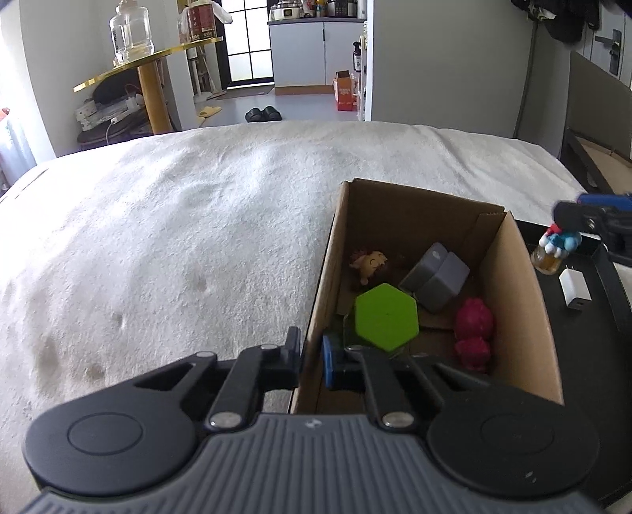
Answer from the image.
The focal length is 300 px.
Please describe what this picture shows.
A black gripper is positioned over an open cardboard box holding several small objects, including a green hexagonal item, with a black tray alongside and a kitchen area visible in the background.
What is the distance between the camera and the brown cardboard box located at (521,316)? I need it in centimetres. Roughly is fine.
Approx. 16 cm.
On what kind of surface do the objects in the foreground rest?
They rest on a broad, soft surface covered with a whitish fabric, resembling a bed.
